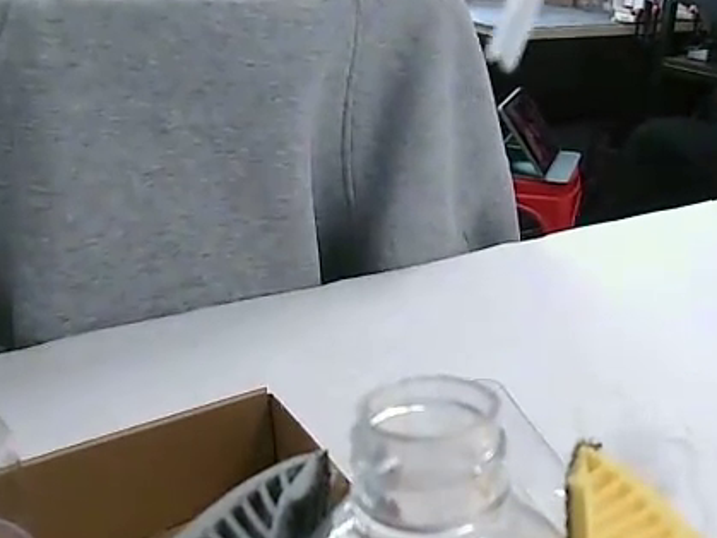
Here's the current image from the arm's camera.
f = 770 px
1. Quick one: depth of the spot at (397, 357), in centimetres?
43.0 centimetres
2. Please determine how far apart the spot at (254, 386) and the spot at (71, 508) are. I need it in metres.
0.130 metres
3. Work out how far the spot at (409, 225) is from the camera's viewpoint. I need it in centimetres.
55.1 centimetres
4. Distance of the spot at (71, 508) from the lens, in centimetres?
29.5 centimetres
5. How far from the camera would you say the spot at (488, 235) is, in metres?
0.591 metres
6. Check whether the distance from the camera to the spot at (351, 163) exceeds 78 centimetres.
No
